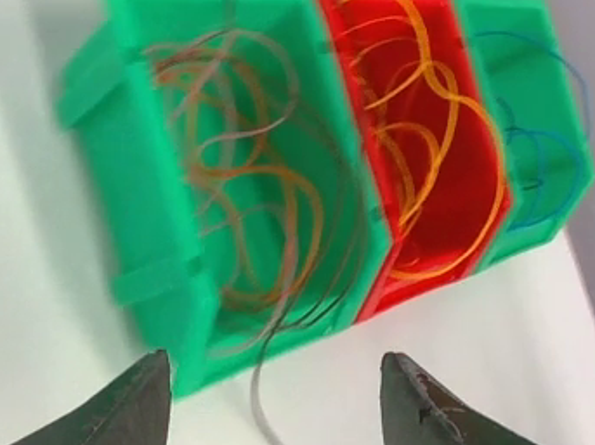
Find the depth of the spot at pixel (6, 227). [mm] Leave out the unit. 308
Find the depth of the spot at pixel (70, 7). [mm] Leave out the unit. 358
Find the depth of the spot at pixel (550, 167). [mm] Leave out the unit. 533
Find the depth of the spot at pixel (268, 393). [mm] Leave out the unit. 376
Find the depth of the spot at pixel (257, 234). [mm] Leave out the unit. 389
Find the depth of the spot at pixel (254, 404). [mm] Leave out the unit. 369
